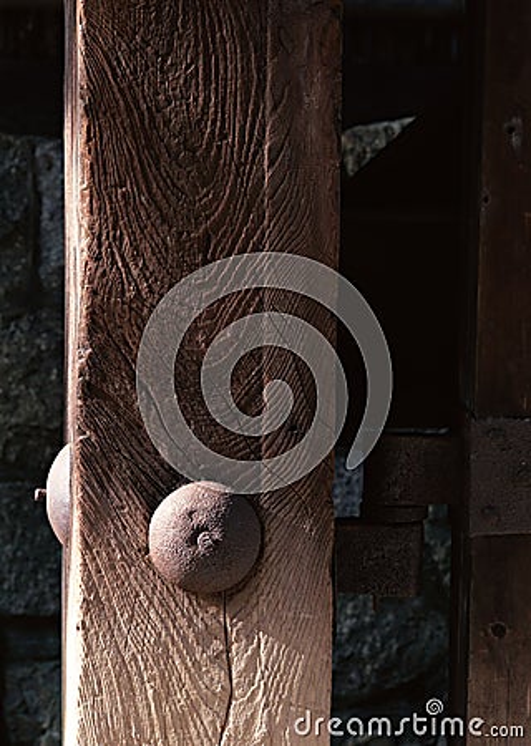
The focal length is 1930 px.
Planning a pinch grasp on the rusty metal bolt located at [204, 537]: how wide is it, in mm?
80 millimeters
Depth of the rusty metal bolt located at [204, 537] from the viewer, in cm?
138.5 centimeters
